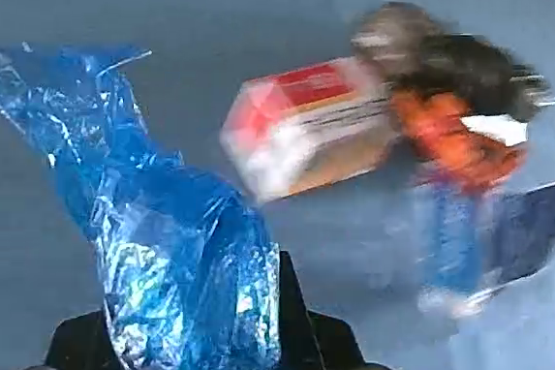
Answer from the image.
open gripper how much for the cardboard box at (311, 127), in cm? About 6 centimeters
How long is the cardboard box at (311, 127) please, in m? About 0.09 meters
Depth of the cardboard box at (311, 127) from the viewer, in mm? About 287 millimeters
